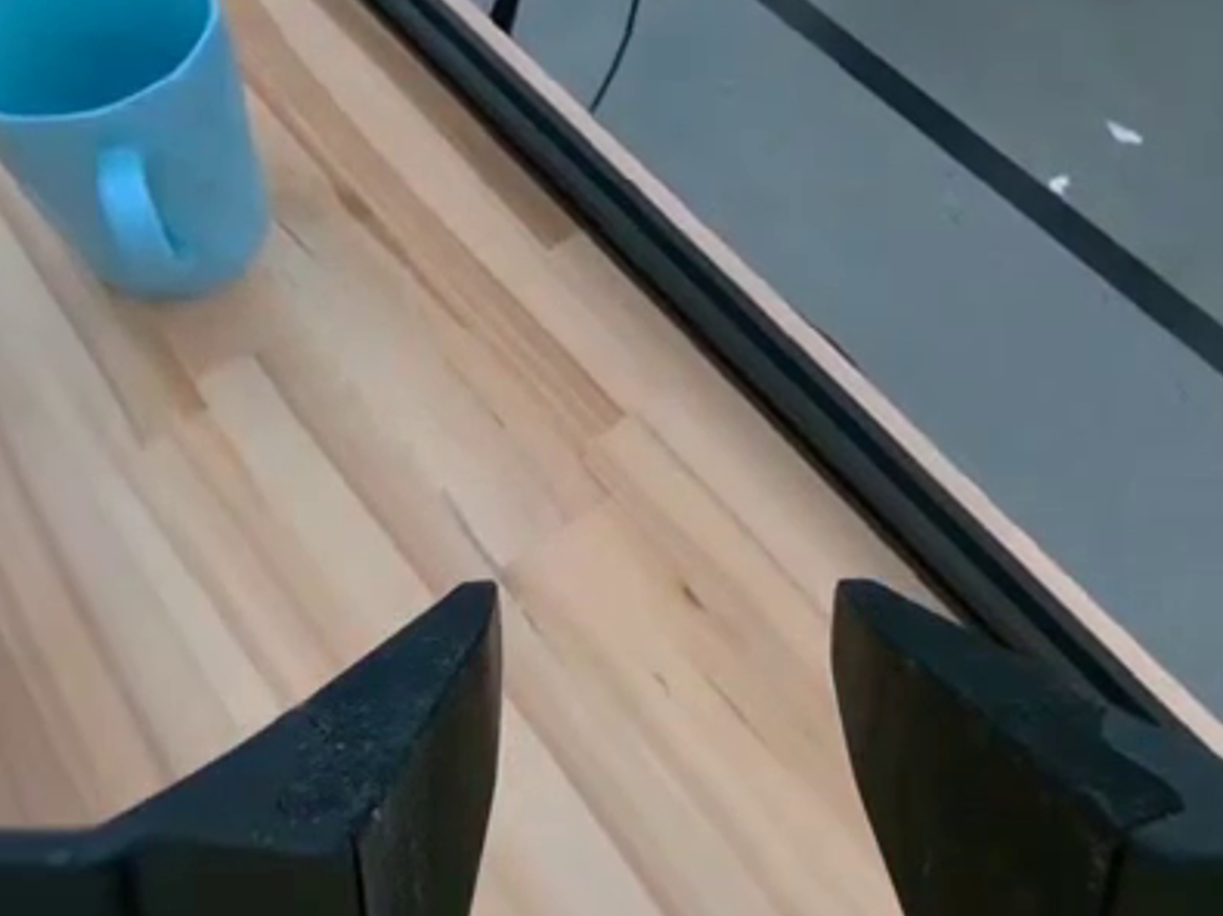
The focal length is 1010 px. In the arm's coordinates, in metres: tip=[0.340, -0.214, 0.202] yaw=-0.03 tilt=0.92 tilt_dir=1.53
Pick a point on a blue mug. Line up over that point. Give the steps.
Blue mug: at (85, 72)
Spot straight below the gripper: (622, 893)
Offset right in the picture ~ -0.194 m
Offset up in the picture ~ 0.262 m
Picture right, in the arm's axes = (cos(yaw), sin(yaw)) = (cos(-0.03), sin(-0.03)) = (1.000, -0.030)
Picture up, in the arm's axes = (-sin(yaw), cos(yaw)) = (0.030, 1.000)
Move = offset right * picture right + offset up * picture up = -0.194 * (1.000, -0.030) + 0.262 * (0.030, 1.000) = (-0.186, 0.268) m
New position = tip + move = (0.340, -0.214) + (-0.186, 0.268) = (0.154, 0.054) m
Length of the move = sqrt((-0.186)**2 + 0.268**2) = 0.326 m
Lined up before moving (within 0.02 m)? 0.326 >= 0.02, so no
